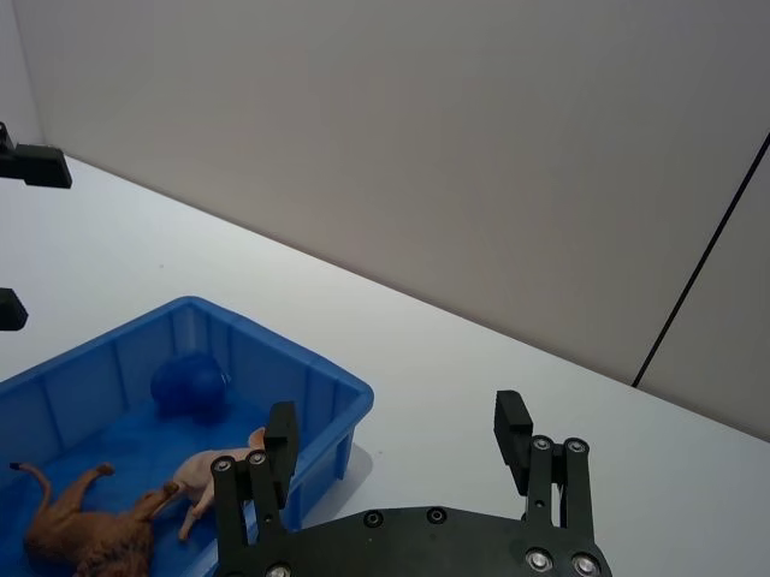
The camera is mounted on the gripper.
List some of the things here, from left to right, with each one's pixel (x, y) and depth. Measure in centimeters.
- blue plastic bin: [86, 406]; 30.8 cm
- brown lion figurine: [96, 543]; 23.1 cm
- blue ball: [185, 384]; 33.6 cm

